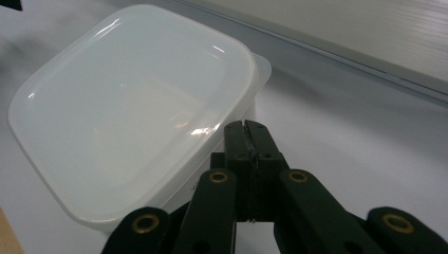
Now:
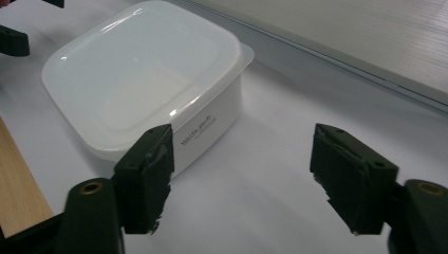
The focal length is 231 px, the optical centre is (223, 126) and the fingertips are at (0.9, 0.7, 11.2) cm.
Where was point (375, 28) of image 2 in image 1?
[372, 11]
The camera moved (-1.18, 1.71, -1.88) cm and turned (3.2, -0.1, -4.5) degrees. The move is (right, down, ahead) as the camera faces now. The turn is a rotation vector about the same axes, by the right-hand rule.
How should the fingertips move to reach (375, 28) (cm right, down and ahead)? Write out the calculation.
Same point in image 1: (372, 11)
Lens distortion: small, but the shift is too small to rely on once the turn is undone
Depth by eye: about 20.7 cm
Right of the camera: about 13.8 cm
Down from the camera: about -9.0 cm
Offset = (right, down, depth) - fingertips = (13.8, -9.0, 20.7) - (0.9, 0.7, 11.2) = (12.9, -9.7, 9.5) cm
Would closing now pinch that exact spot? no
